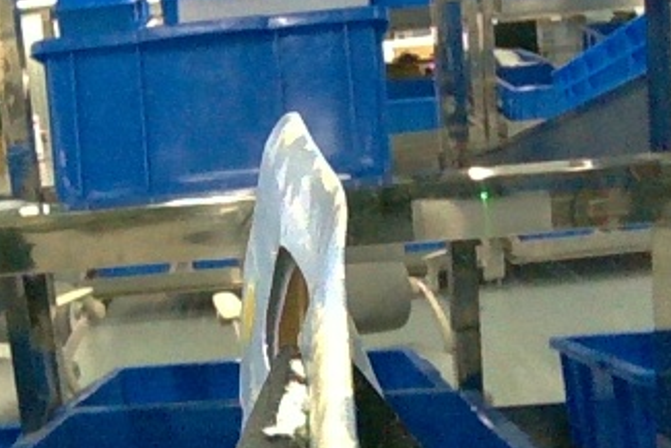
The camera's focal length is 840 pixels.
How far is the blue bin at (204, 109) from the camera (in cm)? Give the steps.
Actual size: about 32.4 cm
Edges: (53, 124), (381, 92)
Size in the image = sqrt((381 - 53)^2 + (124 - 92)^2) = 330 px
Depth = focal length * actual size / size in the image = 840 * 32.4 / 330 = 82.5 cm
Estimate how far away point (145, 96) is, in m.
0.821
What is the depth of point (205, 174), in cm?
82.2
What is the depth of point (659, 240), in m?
0.520
